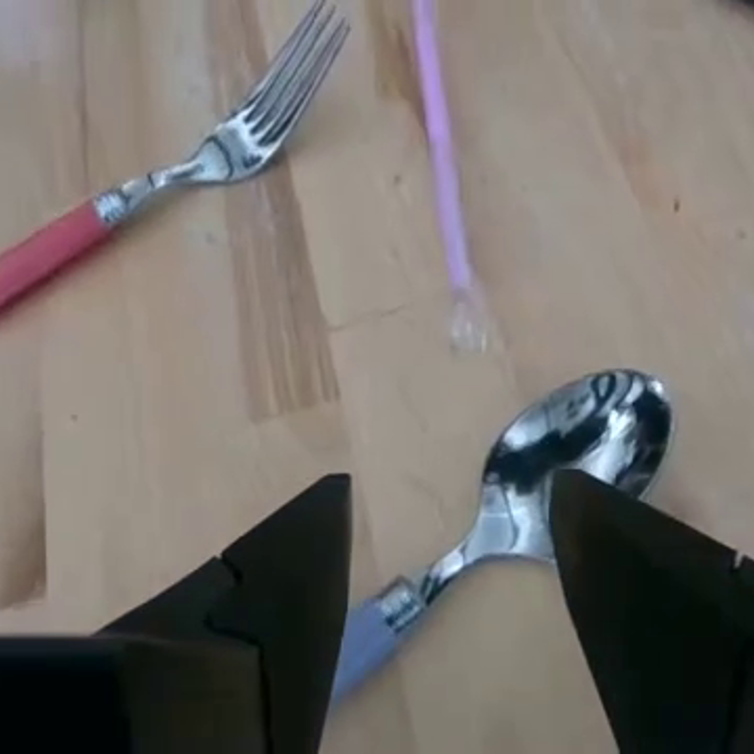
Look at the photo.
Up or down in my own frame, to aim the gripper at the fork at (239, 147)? Up
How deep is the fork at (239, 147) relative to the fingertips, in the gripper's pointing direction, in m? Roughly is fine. 0.14 m
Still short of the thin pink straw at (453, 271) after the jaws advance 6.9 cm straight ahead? Yes
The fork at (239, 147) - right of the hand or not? No
